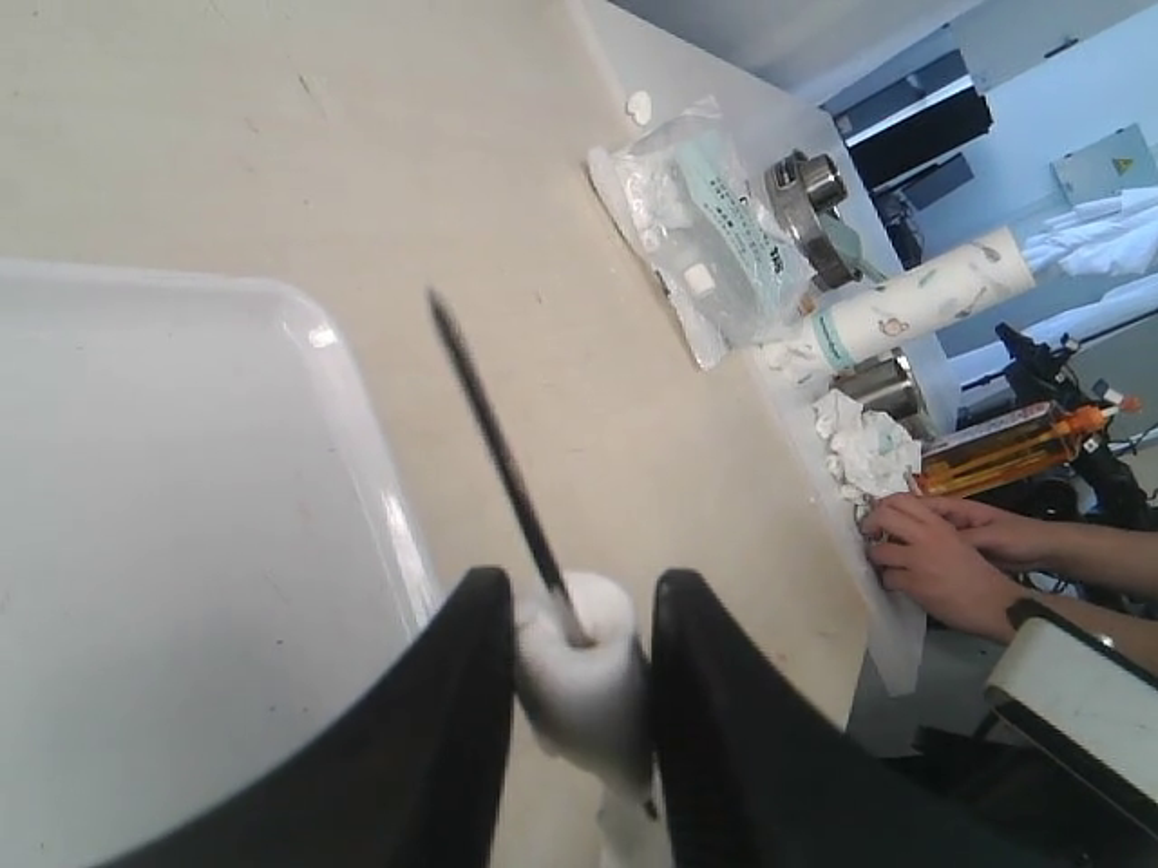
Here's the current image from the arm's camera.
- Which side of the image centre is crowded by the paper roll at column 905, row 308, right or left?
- right
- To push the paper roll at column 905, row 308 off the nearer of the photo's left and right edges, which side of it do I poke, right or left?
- left
